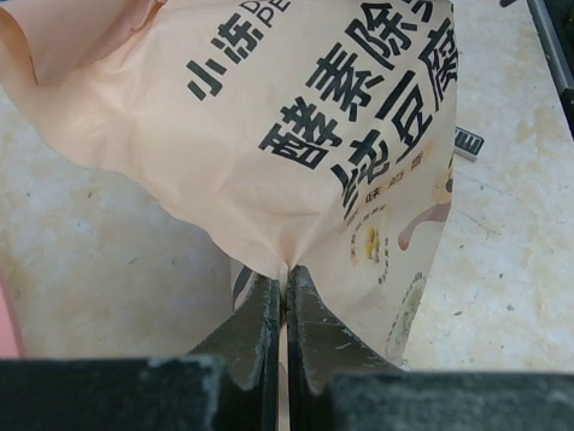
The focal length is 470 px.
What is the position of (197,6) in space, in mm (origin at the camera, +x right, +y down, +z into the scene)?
(-31, -72, 161)

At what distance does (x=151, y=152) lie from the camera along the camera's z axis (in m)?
0.142

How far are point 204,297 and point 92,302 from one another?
7.9 cm

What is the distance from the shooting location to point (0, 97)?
429 mm

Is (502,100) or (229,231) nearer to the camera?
(229,231)

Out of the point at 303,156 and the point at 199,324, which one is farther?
the point at 199,324

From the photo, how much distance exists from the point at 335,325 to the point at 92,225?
0.311m

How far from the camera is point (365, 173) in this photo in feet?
0.511

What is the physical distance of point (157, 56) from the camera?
0.496 feet

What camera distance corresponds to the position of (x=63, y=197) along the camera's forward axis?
0.375 metres

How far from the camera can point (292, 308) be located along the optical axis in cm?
10.9

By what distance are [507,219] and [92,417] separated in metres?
0.386

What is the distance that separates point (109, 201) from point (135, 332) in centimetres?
11.3

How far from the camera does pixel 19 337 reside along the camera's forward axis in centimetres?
24.3

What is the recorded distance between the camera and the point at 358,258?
0.631 feet

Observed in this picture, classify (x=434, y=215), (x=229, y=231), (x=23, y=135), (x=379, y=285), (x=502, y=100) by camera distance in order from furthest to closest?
(x=502, y=100), (x=23, y=135), (x=434, y=215), (x=379, y=285), (x=229, y=231)

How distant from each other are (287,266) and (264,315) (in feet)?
0.133

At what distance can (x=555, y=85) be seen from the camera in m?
0.445

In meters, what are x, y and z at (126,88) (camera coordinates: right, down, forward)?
(-0.050, -0.039, 0.146)

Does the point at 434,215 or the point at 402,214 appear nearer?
the point at 402,214

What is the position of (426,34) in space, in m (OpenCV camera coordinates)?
(0.052, -0.067, 0.175)

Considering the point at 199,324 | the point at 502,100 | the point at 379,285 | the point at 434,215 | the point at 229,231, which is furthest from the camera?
the point at 502,100

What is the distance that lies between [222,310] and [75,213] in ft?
0.474
